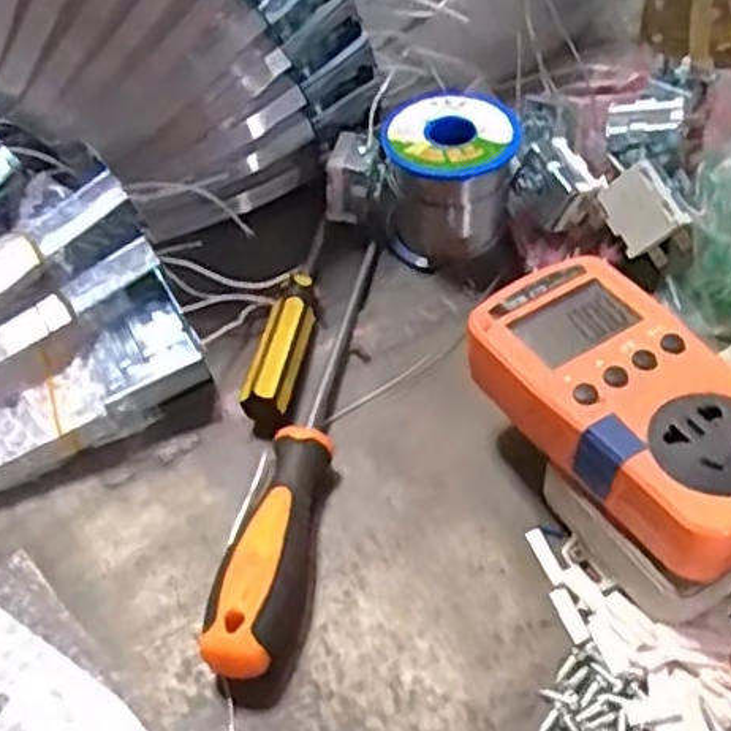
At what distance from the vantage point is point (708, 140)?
432 mm

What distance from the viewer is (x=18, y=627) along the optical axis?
1.073 ft

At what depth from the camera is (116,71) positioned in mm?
411

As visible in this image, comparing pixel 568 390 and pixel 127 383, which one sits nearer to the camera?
pixel 568 390

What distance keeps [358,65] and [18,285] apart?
204mm

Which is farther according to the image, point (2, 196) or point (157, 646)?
point (2, 196)

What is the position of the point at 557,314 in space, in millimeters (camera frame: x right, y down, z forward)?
(73, -20, 345)

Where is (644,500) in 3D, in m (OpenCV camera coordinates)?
(0.092, 0.045, 0.298)

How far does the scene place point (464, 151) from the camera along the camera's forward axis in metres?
0.420

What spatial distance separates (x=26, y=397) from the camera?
389 mm

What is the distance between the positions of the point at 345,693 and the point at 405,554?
5.9 centimetres

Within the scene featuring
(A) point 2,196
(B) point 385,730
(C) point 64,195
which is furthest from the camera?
(A) point 2,196

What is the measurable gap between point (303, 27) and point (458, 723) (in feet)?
1.048

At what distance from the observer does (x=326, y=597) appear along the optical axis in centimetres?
34.7

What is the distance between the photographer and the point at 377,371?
1.369 ft

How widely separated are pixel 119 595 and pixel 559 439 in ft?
0.587

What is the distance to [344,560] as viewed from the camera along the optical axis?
0.356 metres

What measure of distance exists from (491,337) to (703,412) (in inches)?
3.11

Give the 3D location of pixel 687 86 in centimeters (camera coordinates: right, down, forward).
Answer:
(15.9, -13.8, 44.7)

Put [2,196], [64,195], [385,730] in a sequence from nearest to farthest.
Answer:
[385,730]
[64,195]
[2,196]

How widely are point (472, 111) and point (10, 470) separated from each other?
0.268 metres

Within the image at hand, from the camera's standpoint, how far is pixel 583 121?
0.460 meters

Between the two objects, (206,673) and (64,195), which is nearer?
(206,673)
